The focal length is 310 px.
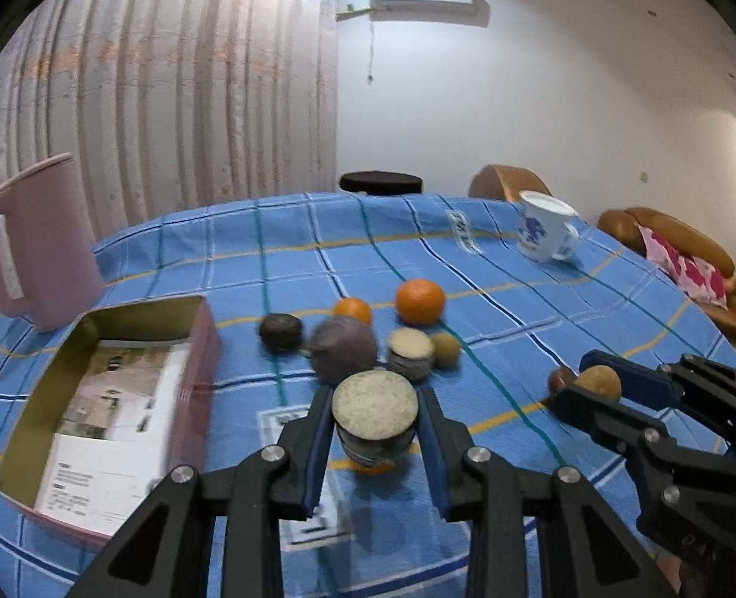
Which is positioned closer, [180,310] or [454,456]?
[454,456]

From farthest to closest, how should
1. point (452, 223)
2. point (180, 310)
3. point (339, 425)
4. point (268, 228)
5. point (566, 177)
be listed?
point (566, 177)
point (452, 223)
point (268, 228)
point (180, 310)
point (339, 425)

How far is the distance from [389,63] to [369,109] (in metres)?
0.476

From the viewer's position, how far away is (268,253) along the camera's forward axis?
40.0cm

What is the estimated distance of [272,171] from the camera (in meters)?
1.718

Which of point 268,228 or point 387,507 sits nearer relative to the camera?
point 387,507

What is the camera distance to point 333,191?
2554 millimetres

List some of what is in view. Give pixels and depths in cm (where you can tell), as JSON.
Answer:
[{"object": "blue checked tablecloth", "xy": [494, 323], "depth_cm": 28.3}, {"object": "open pink tin box", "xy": [205, 353], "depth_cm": 19.4}, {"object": "purple fruit", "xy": [345, 350], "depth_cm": 19.0}, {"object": "dark fruit", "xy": [281, 331], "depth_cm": 23.1}, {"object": "halved dark-skinned fruit", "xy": [374, 422], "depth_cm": 10.2}, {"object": "pink jug", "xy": [36, 243]}]

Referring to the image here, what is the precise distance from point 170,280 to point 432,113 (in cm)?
252.5

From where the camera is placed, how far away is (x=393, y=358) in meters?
0.206

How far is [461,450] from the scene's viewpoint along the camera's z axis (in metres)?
0.079

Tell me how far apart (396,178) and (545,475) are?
7.623 ft

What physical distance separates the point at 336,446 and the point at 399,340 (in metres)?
0.086

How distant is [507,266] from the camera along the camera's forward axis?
40.7 centimetres

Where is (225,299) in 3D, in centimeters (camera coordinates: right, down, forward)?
(-15.4, -0.1, 30.6)

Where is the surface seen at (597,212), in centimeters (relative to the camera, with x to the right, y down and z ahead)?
(212.9, -85.2, 219.2)

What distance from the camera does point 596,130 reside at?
1.839 m

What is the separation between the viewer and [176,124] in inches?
36.43
